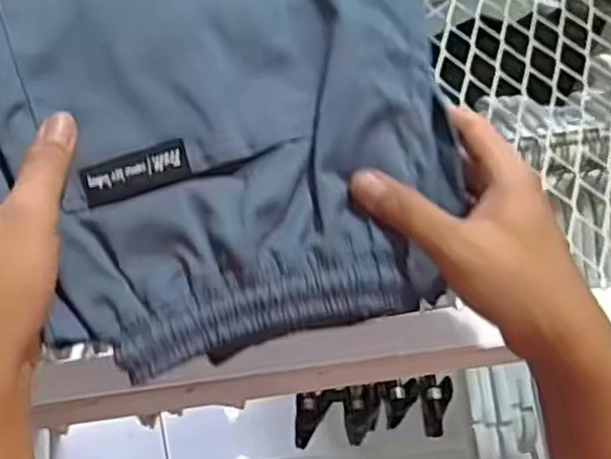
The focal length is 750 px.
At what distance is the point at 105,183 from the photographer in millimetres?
389

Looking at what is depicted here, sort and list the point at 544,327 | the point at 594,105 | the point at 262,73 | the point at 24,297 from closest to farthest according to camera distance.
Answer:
1. the point at 24,297
2. the point at 544,327
3. the point at 262,73
4. the point at 594,105

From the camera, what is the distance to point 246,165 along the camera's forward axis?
0.40 m

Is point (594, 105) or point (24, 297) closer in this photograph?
point (24, 297)

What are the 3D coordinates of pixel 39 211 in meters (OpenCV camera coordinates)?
(-0.123, -0.008, 0.338)

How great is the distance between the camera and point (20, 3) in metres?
0.39

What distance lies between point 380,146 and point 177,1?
0.13 meters

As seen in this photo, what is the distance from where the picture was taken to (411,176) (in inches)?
16.33

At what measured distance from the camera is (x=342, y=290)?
15.27 inches

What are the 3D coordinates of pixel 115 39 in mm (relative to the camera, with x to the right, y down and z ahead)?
(-101, -100, 394)

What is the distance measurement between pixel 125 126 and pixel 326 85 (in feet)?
0.36

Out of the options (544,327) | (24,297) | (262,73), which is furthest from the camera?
(262,73)

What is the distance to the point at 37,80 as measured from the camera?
0.39 metres

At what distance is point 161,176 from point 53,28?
0.10m

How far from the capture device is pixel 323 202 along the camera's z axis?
1.285 ft

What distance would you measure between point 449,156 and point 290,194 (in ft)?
0.33

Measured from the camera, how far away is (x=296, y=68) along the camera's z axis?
1.360 ft

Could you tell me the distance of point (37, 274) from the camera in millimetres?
331

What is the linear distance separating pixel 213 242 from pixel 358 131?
9.6 cm

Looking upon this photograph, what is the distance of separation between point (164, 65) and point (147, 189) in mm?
66

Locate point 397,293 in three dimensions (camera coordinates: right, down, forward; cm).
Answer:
(4.8, 3.4, 39.9)

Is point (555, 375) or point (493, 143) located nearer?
point (555, 375)
